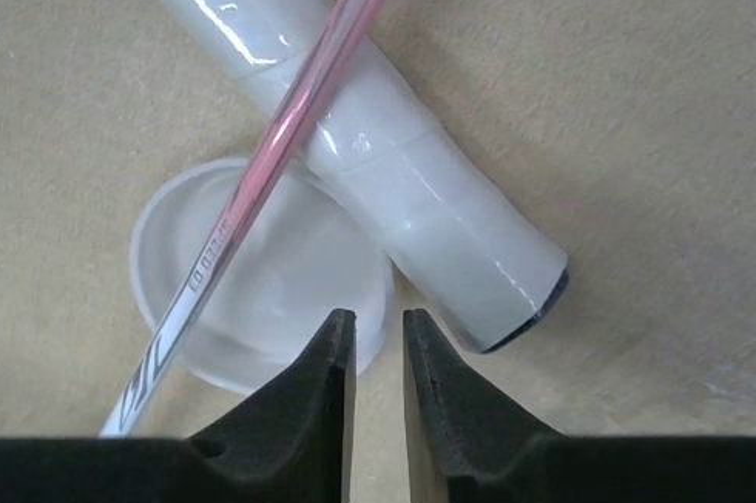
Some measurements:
[request] I want to know the distance between the gripper fingertips and the lid @ column 323, row 259. I need it in centimeters. Answer in a sentence.
[reply] The lid @ column 323, row 259 sits 2.8 cm from the gripper's fingertips.
[request] Determine how far the end effector tips are from the racket shaft @ column 306, row 104. I need it in centimeters. Reply in plain English.
[reply] Distance from the fingertips to the racket shaft @ column 306, row 104: 5.1 cm.
